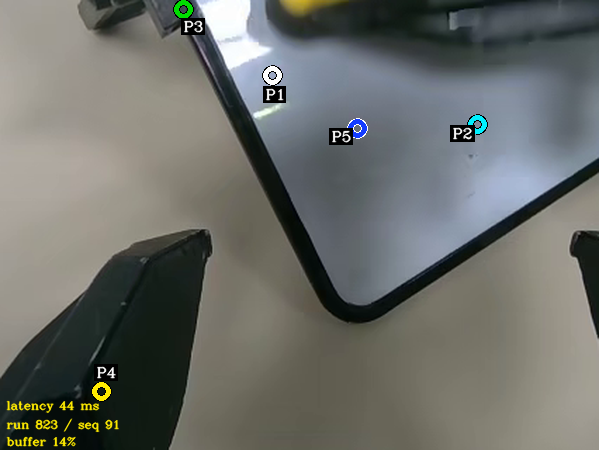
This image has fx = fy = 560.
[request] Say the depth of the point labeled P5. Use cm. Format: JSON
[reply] {"result_cm": 15.1}
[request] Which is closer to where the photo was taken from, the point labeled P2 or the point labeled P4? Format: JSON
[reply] {"result": "point labeled P4"}
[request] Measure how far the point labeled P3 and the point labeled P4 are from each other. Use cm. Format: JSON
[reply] {"result_cm": 10.0}
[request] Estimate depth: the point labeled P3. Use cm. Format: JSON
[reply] {"result_cm": 13.5}
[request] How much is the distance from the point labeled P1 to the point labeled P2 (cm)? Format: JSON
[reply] {"result_cm": 6.4}
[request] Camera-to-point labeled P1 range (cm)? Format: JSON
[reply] {"result_cm": 14.4}
